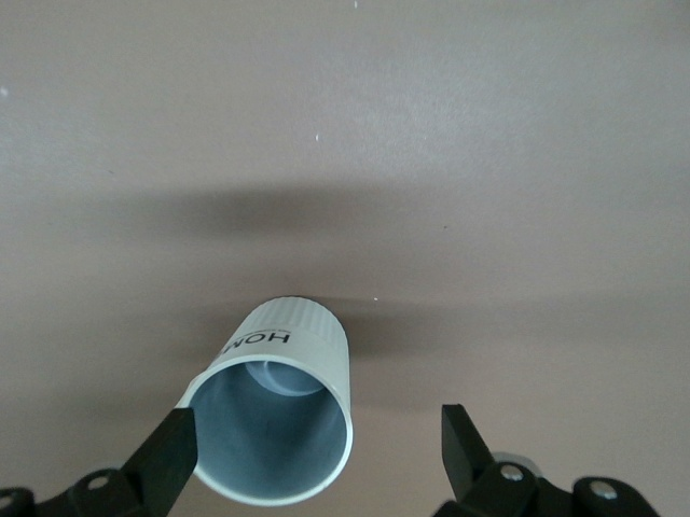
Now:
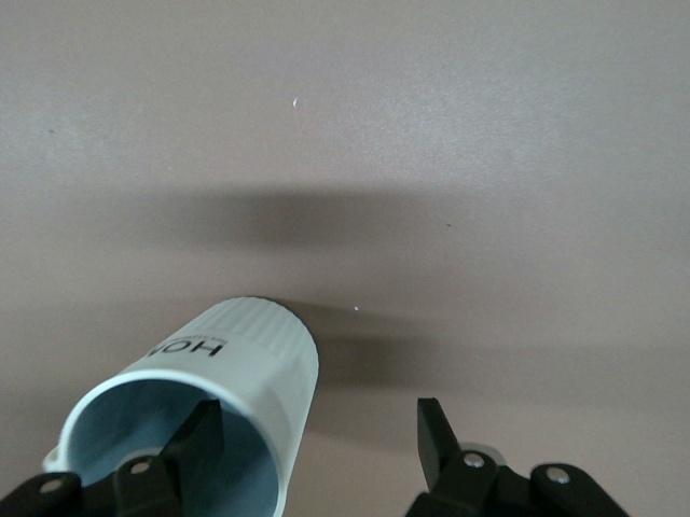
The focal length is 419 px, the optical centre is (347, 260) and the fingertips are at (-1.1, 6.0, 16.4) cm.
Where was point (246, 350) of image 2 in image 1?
[306, 337]
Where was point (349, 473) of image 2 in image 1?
[379, 433]
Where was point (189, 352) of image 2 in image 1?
[267, 342]
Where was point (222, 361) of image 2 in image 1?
[294, 346]
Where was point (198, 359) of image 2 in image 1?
[278, 346]
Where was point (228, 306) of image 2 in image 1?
[275, 305]
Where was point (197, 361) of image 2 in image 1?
[278, 347]
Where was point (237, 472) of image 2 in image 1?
[302, 432]
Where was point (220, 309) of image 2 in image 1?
[270, 308]
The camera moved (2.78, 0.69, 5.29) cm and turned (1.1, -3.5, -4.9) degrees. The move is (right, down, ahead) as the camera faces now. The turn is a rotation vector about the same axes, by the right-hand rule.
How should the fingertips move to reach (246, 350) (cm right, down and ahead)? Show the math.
Match in image 1: (306, 337)
Lens distortion: small
Corrected for the turn = (306, 337) rotated by (-1.1, 3.5, 4.9) degrees = (325, 342)
Parallax in x = 325 - 246 = 79 px
Pixels from centre = 325 - 347 = -22 px
Depth = (focal length * move right - pixels from centre * move ahead) / parallax = (419 * 2.78 - (-22) * 5.29) / 79 = (1164.82 - (-116.38)) / 79 = 1281.2 / 79 = 16.2 cm
Right of the camera = (x - centre x) * depth / focal length = (246 - 347) * 16.2 / 419 = -3.9 cm
Down from the camera = (y - centre y) * depth / focal length = (350 - 260) * 16.2 / 419 = 3.5 cm
Offset = (right, down, depth) - fingertips = (-3.9, 3.5, 16.2) - (-1.1, 6.0, 16.4) = (-2.8, -2.5, -0.2) cm
If I closed now, would that point be between the fingertips? no
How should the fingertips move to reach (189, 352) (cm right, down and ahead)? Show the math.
Match in image 1: (267, 342)
Lens distortion: small
Corrected for the turn = (267, 342) rotated by (-1.1, 3.5, 4.9) degrees = (286, 343)
Parallax in x = 286 - 189 = 97 px
Pixels from centre = 286 - 347 = -61 px
Depth = (focal length * move right - pixels from centre * move ahead) / parallax = (419 * 2.78 - (-61) * 5.29) / 97 = (1164.82 - (-322.69)) / 97 = 1487.51 / 97 = 15.3 cm
Right of the camera = (x - centre x) * depth / focal length = (189 - 347) * 15.3 / 419 = -5.8 cm
Down from the camera = (y - centre y) * depth / focal length = (352 - 260) * 15.3 / 419 = 3.4 cm
Offset = (right, down, depth) - fingertips = (-5.8, 3.4, 15.3) - (-1.1, 6.0, 16.4) = (-4.7, -2.6, -1.1) cm
If I closed now, would that point be between the fingertips? no
